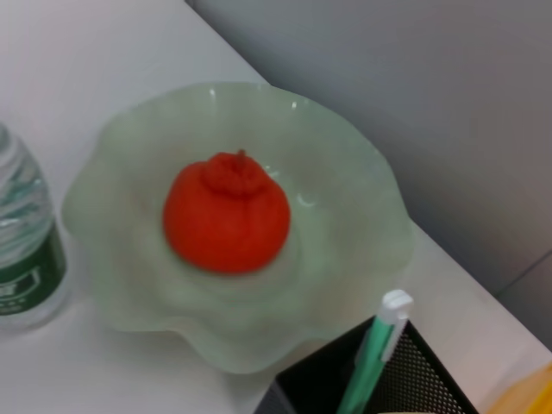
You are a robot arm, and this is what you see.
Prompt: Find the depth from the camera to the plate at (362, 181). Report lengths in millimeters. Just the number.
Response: 381

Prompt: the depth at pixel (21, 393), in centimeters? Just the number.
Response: 29.7

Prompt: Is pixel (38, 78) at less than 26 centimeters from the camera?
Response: No

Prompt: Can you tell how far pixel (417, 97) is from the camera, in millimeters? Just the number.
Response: 394

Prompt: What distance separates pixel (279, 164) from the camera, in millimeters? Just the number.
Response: 411

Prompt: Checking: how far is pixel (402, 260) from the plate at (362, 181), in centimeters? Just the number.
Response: 7.0

